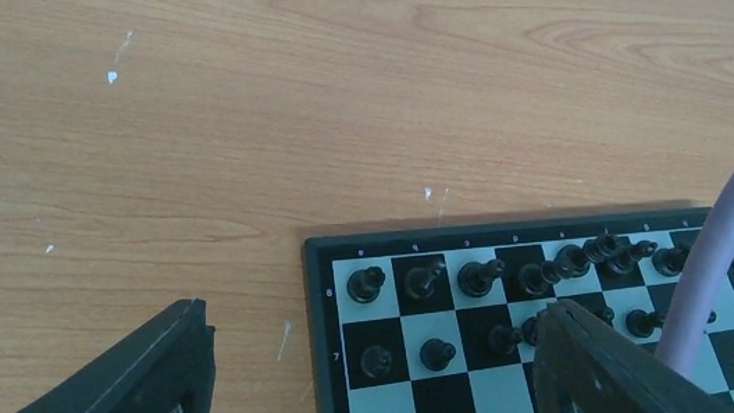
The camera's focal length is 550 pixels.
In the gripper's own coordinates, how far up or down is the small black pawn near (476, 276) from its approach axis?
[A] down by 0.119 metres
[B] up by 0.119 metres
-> [A]
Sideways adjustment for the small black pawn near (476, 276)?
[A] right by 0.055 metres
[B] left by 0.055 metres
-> [A]
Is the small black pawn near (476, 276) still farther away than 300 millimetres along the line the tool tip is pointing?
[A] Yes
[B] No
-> [B]
